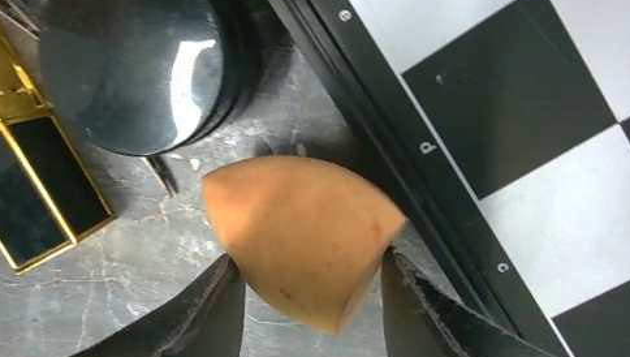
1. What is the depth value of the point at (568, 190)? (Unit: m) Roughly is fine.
Around 0.13 metres
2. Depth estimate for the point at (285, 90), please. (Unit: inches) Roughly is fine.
Around 6 inches
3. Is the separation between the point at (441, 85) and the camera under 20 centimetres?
Yes
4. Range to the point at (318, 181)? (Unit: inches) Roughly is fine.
Around 5 inches
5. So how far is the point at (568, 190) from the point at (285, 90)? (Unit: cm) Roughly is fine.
Around 8 centimetres
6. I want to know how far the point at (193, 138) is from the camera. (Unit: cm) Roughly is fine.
Around 13 centimetres
